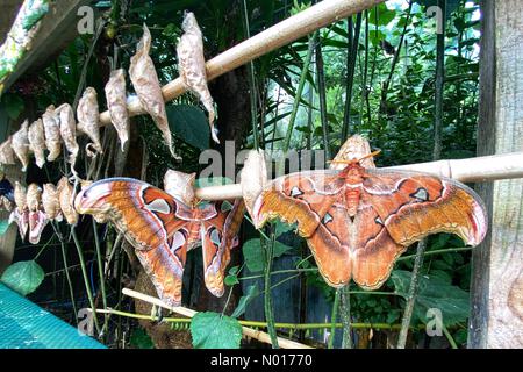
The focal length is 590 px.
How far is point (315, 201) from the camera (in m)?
0.46
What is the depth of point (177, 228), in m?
0.54
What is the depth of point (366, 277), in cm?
44.6
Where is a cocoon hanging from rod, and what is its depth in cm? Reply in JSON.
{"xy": [117, 105], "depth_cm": 59.4}
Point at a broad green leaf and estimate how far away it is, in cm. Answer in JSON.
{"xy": [434, 297], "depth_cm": 70.4}
